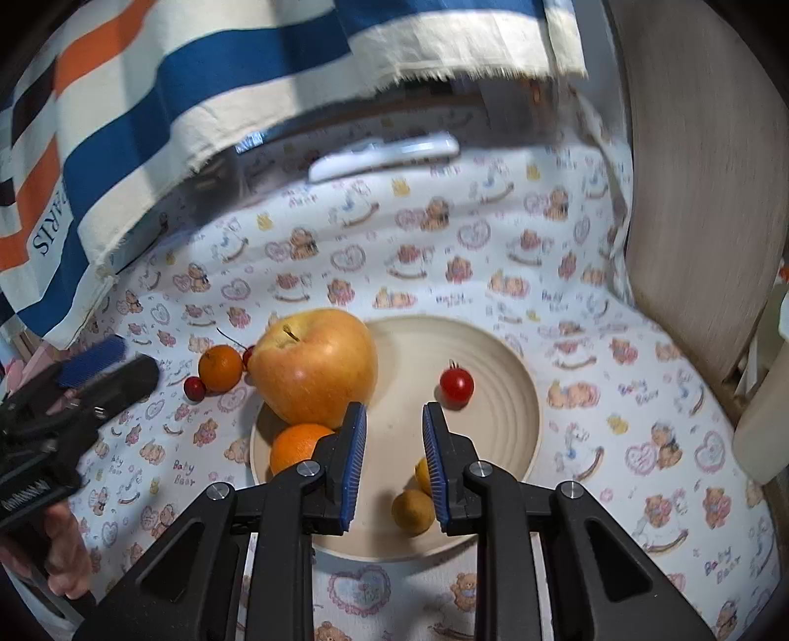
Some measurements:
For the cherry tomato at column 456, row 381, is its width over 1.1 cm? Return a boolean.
true
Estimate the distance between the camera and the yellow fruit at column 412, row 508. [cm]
14 cm
